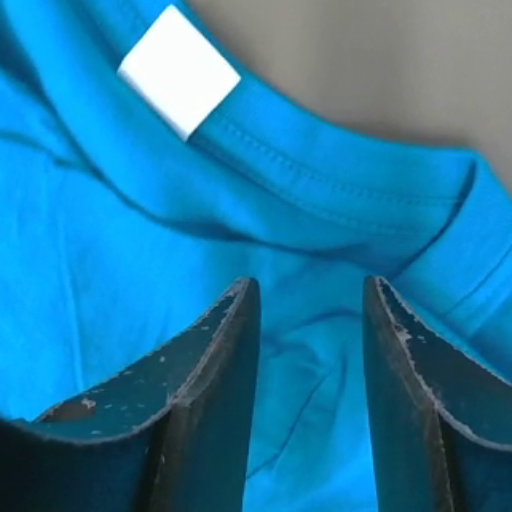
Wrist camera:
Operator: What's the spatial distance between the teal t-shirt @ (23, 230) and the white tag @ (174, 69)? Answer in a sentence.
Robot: The white tag @ (174, 69) lies at a distance from the teal t-shirt @ (23, 230) of about 5.4 cm.
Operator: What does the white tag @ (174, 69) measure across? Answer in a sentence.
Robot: The white tag @ (174, 69) measures 2.3 cm across.
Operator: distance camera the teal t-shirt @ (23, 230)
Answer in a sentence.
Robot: The teal t-shirt @ (23, 230) appears at a camera distance of 15.0 cm.
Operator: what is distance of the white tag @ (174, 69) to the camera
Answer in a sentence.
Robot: From where the picture was taken, the white tag @ (174, 69) is about 14.5 cm away.
